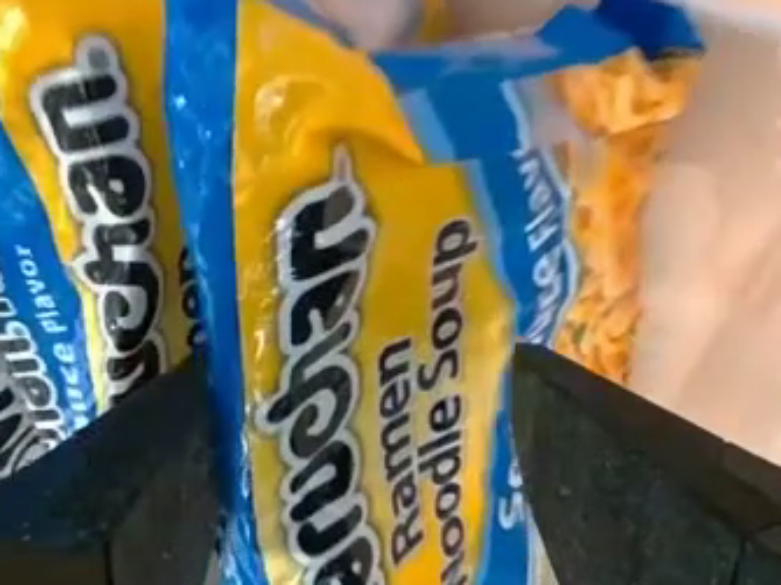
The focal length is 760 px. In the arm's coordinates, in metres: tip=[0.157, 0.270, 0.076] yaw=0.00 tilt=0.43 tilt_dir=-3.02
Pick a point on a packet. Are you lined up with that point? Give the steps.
Packet: at (388, 217)
Spot straight below the gripper: (368, 372)
Error right in the picture ≈ 0.004 m
Error up in the picture ≈ 0.027 m
Picture right, in the arm's axes = (cos(yaw), sin(yaw)) = (cos(0.00), sin(0.00)) = (1.000, 0.000)
Picture up, in the arm's axes = (-sin(yaw), cos(yaw)) = (0.000, 1.000)
Move = error right * picture right + error up * picture up = 0.004 * (1.000, 0.000) + 0.027 * (0.000, 1.000) = (0.004, 0.027) m
New position = tip + move = (0.157, 0.270) + (0.004, 0.027) = (0.161, 0.297) m
Distance to move = sqrt(0.004^2 + 0.027^2) = 0.027 m
Lined up (within 0.02 m)? 0.027 >= 0.02, so no
